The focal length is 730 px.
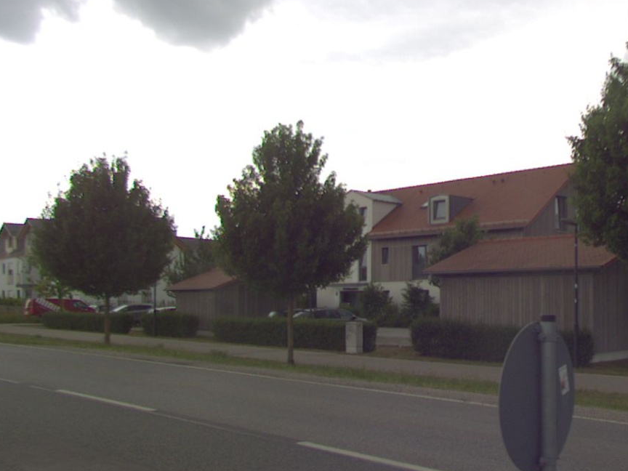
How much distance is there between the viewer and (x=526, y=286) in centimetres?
2250

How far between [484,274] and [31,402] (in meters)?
16.5

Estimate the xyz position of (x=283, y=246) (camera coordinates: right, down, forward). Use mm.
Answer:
(-723, 274, 19222)

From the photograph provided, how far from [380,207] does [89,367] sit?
36.7 meters

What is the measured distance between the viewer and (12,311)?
70306mm

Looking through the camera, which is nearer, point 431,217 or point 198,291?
point 198,291

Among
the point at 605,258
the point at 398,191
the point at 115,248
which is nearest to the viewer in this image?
the point at 605,258

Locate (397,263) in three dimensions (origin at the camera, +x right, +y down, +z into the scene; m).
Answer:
(5.59, 1.79, 48.08)

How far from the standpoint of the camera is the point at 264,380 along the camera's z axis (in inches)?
510

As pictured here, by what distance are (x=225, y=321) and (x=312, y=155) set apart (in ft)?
48.7

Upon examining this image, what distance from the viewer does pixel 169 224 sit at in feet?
101

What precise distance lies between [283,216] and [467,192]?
30.6 m

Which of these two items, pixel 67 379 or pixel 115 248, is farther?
pixel 115 248

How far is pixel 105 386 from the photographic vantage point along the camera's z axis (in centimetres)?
1229

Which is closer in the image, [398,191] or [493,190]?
[493,190]

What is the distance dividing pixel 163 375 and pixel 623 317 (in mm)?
14683

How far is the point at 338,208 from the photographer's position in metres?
20.5

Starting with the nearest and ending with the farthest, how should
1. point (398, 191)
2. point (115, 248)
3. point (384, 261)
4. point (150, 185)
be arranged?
point (115, 248), point (150, 185), point (384, 261), point (398, 191)

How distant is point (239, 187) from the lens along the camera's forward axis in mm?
20292

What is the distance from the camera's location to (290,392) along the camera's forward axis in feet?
36.5

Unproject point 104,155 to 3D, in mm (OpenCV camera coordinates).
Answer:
(-8227, -3081, 31188)

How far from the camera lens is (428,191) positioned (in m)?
51.6

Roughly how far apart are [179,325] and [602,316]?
22.8 m
